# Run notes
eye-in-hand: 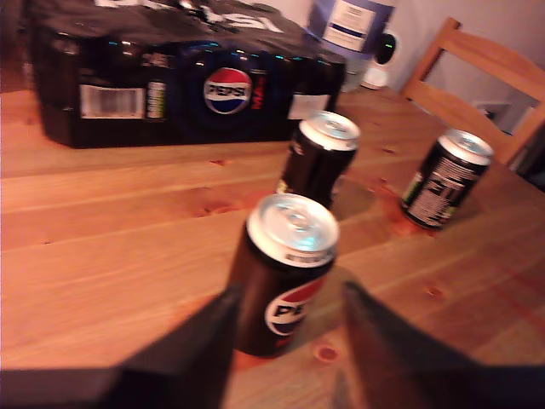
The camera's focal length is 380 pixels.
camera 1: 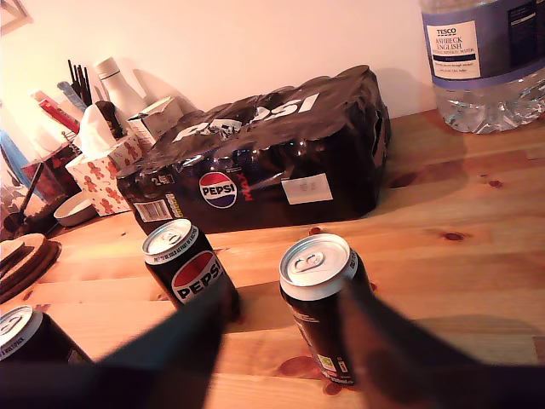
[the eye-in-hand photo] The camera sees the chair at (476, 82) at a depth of 132 centimetres.
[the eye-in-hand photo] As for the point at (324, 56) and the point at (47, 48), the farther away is the point at (324, 56).
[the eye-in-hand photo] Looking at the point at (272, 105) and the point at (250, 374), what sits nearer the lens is the point at (250, 374).
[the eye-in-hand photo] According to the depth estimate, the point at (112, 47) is 38 centimetres from the camera.
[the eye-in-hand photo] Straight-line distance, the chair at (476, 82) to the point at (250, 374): 137 centimetres.
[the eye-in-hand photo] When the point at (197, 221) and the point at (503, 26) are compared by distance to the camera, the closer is the point at (197, 221).
